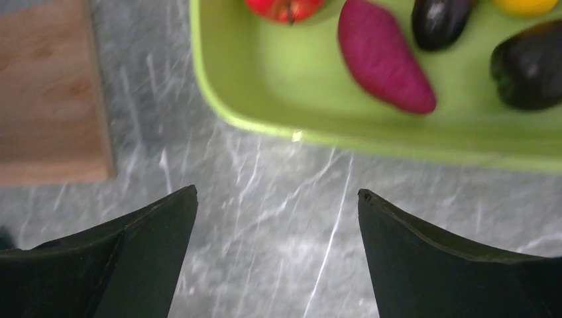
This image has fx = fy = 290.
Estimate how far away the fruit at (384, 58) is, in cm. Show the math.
Real size ≈ 4.7 cm
Endpoints: (352, 76), (407, 46)
Size in pixels = √((407 − 352)² + (76 − 46)²) = 63 px
Distance from the camera = focal length × real size / size in pixels = 290 × 4.7 / 63 = 21.6 cm
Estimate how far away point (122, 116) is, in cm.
34.9
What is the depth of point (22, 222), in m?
0.41
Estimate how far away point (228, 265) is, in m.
0.34
